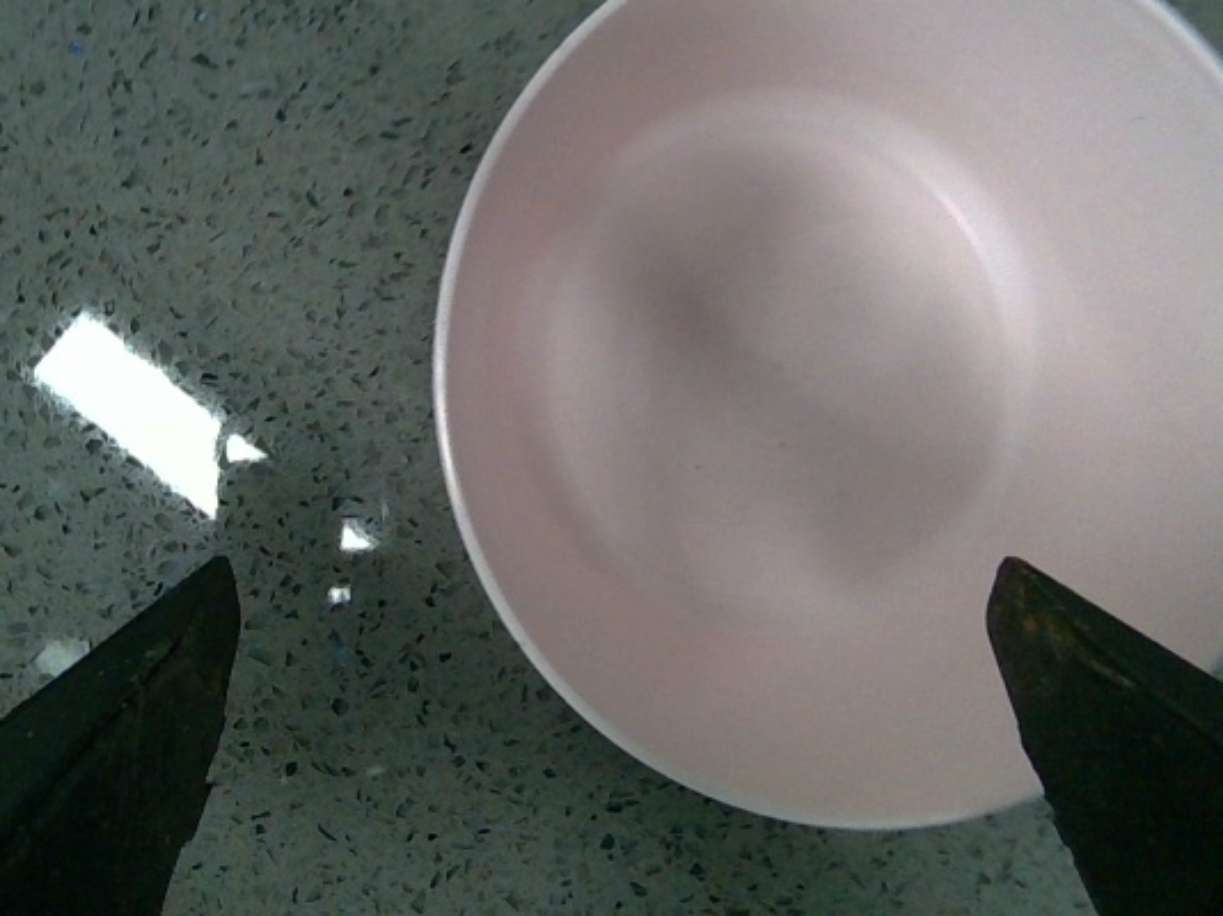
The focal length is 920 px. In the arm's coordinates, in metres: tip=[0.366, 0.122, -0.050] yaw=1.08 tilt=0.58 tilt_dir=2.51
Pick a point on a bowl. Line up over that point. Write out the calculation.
Bowl: at (848, 291)
Spot straight below the gripper: (538, 530)
Offset right in the picture: about 0.056 m
Offset up in the picture: about 0.041 m
Picture right, in the arm's axes = (cos(yaw), sin(yaw)) = (cos(1.08), sin(1.08)) = (0.471, 0.882)
Picture up, in the arm's axes = (-sin(yaw), cos(yaw)) = (-0.882, 0.471)
Move = offset right * picture right + offset up * picture up = 0.056 * (0.471, 0.882) + 0.041 * (-0.882, 0.471) = (-0.010, 0.069) m
New position = tip + move = (0.366, 0.122) + (-0.010, 0.069) = (0.356, 0.191) m
Length of the move = sqrt((-0.010)^2 + 0.069^2) = 0.070 m
Lined up before moving (within 0.02 m)? 0.070 >= 0.02, so no
